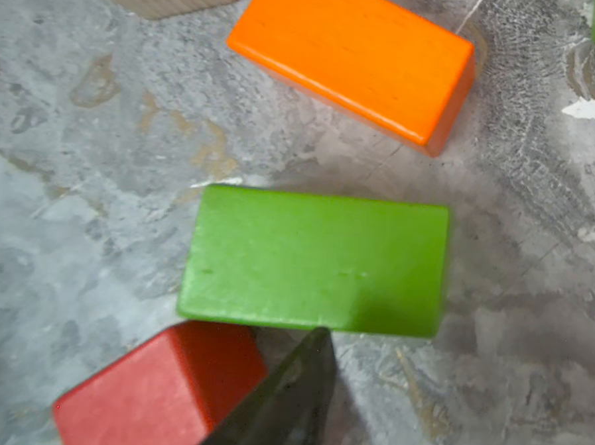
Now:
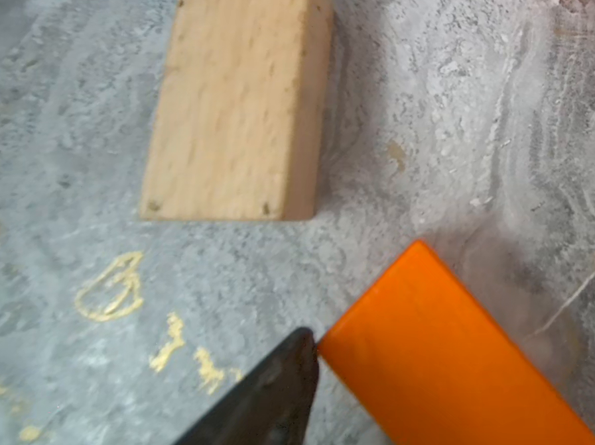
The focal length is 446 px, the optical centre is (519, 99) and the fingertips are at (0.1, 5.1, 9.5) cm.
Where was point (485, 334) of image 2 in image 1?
out of view
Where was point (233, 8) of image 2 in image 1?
out of view
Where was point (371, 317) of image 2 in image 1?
[262, 8]
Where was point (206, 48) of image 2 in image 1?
out of view
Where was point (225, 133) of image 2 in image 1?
out of view
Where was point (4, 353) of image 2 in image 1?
[27, 143]
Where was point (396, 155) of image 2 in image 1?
out of view
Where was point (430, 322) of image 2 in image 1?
out of view
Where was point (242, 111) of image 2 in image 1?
out of view
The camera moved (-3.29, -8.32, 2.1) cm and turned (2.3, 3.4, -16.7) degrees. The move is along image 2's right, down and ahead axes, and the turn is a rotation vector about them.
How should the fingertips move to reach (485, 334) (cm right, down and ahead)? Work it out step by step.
In image 1: out of view, so can't triangulate
Depth by eye: about 9.9 cm
Right of the camera: about -0.8 cm
Down from the camera: about 4.9 cm
From the fingertips = (right, down, depth) - fingertips = (-0.8, 4.9, 9.9) - (0.1, 5.1, 9.5) = (-0.9, -0.2, 0.4) cm
Would closing now pinch that exact spot? yes
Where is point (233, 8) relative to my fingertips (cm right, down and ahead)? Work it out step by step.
In image 1: out of view, so can't triangulate
Depth by eye: about 10.5 cm
Right of the camera = (x - centre x) * depth / focal length = (233 - 519) * 10.5 / 446 = -6.7 cm
Down from the camera = (y - centre y) * depth / focal length = (8 - 99) * 10.5 / 446 = -2.1 cm
From the fingertips = (right, down, depth) - fingertips = (-6.7, -2.1, 10.5) - (0.1, 5.1, 9.5) = (-6.8, -7.2, 1.0) cm
Would closing now pinch that exact spot? no
